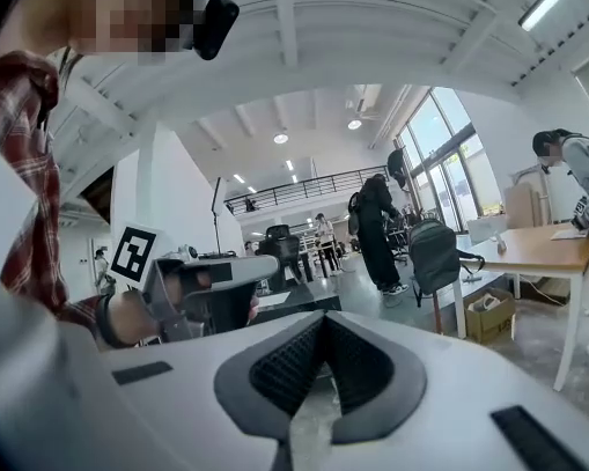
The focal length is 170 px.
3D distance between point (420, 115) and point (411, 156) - 153 centimeters
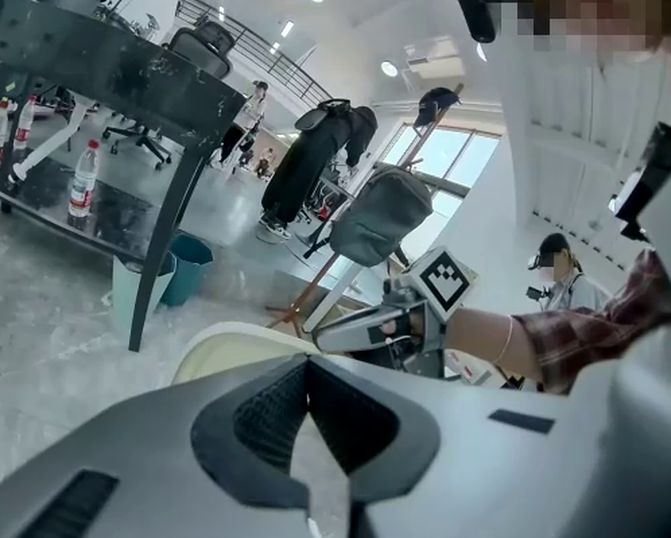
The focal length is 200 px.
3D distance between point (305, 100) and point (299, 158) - 540 centimeters
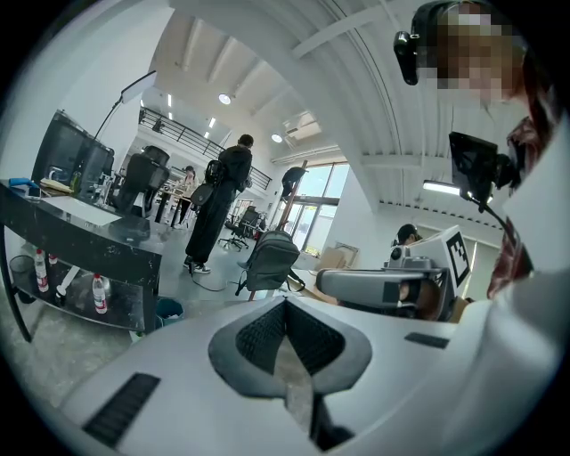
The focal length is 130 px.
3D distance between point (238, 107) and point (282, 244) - 668 centimeters
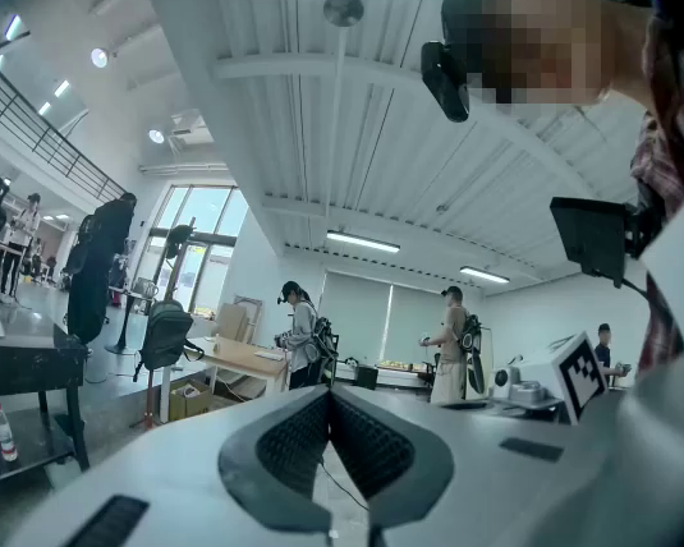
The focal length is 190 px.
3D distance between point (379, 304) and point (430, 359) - 204 centimeters
